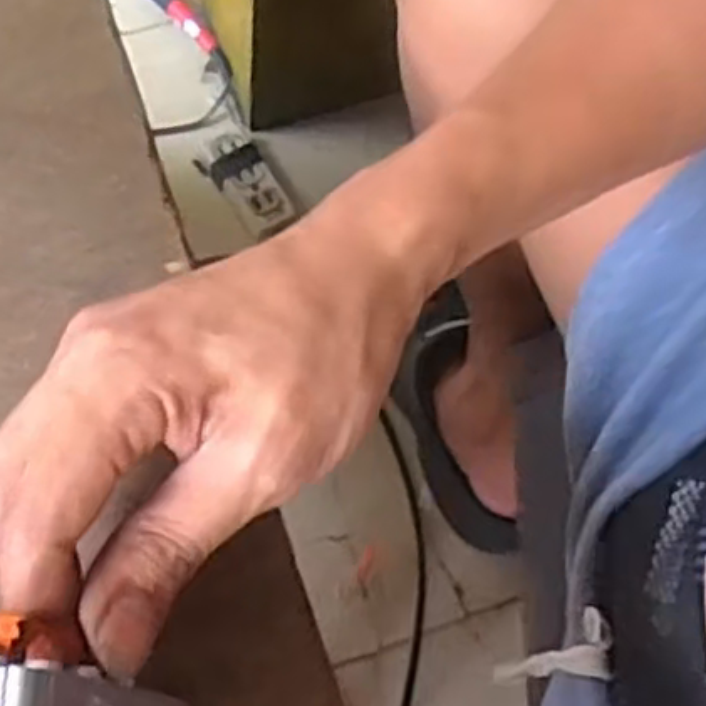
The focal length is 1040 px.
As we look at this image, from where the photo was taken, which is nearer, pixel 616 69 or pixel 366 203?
pixel 366 203

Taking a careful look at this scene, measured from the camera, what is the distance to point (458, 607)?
813 mm

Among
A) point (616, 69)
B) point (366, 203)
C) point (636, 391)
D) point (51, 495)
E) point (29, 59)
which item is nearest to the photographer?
point (51, 495)

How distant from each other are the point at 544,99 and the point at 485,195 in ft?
0.14

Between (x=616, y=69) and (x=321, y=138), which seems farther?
(x=321, y=138)

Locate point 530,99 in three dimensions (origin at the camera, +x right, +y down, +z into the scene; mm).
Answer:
(53, -76, 311)

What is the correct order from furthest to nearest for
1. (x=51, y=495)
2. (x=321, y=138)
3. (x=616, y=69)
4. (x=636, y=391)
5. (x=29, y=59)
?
(x=321, y=138) → (x=636, y=391) → (x=29, y=59) → (x=616, y=69) → (x=51, y=495)

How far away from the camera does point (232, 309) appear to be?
0.851 ft

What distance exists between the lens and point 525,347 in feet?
2.10

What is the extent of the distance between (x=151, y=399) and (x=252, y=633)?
0.10 meters

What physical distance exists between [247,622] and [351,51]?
0.67 m

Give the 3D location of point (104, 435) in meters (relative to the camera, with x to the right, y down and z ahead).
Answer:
(-0.058, 0.019, 0.242)

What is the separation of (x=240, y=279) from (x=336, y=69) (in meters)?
0.68

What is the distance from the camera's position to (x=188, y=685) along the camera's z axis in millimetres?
305

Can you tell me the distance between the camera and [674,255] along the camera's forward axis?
0.48 m

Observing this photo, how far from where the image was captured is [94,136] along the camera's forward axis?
14.58 inches

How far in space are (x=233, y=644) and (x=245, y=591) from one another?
15mm

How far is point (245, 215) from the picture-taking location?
2.946 ft

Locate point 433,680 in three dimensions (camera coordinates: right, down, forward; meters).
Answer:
(0.057, 0.237, 0.800)

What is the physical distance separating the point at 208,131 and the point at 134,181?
0.59 m

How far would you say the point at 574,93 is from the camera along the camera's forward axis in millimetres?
317

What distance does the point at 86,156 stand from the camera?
14.47 inches

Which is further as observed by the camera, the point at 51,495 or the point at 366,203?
the point at 366,203
